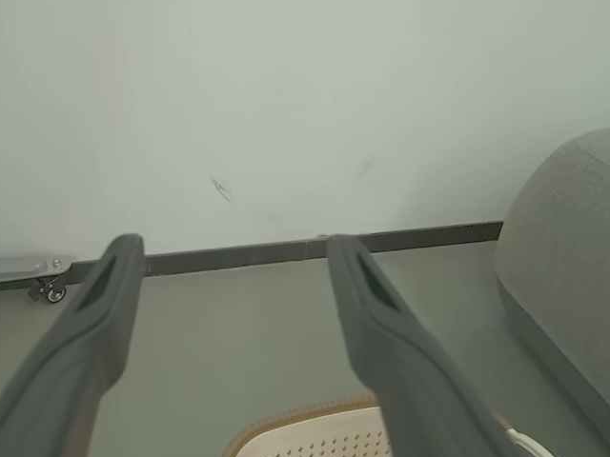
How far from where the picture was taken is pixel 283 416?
466 millimetres

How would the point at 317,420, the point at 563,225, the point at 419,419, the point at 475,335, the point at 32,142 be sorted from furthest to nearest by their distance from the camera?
1. the point at 475,335
2. the point at 32,142
3. the point at 563,225
4. the point at 317,420
5. the point at 419,419

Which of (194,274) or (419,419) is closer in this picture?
(419,419)

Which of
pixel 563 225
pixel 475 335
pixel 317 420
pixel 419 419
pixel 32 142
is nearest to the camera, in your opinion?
pixel 419 419

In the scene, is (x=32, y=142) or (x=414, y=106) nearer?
(x=32, y=142)

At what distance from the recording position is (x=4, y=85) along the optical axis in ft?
2.078

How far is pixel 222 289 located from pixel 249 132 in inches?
11.38

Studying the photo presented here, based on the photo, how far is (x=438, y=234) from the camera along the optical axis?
0.988 m

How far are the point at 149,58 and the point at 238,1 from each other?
0.157 meters

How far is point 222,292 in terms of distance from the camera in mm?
839

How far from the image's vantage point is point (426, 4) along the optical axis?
0.724 metres

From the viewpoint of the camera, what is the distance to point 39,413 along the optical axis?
0.060 meters

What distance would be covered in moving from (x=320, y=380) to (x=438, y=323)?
0.243 metres

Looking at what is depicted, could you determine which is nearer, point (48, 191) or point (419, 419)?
point (419, 419)

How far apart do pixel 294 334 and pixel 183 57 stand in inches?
18.70

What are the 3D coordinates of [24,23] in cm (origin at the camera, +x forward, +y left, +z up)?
(59.9, 39.7, 29.3)

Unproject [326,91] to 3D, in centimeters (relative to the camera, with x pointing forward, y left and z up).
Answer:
(76.5, -3.4, 22.5)

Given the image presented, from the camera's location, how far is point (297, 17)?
690 millimetres

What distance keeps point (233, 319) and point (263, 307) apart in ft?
0.196

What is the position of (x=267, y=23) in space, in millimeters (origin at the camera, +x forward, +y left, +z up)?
(684, 56, 309)

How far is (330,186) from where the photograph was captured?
0.866 m

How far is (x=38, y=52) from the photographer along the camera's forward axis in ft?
2.045

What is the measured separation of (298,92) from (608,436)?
0.623 m
